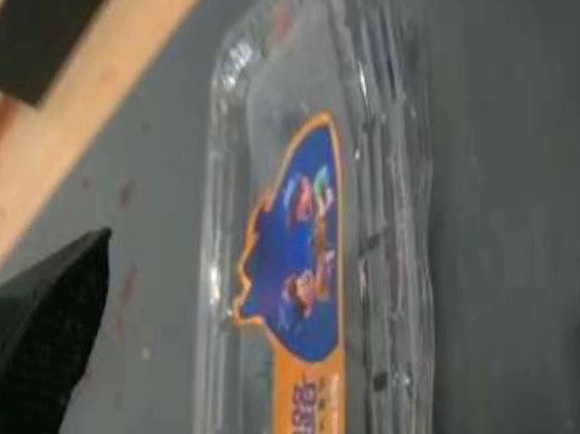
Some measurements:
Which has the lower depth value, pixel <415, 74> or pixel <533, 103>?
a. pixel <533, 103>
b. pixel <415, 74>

a

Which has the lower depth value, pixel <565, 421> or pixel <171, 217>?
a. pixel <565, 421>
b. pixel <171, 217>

a

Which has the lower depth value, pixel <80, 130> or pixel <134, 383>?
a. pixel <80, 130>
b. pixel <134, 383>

b

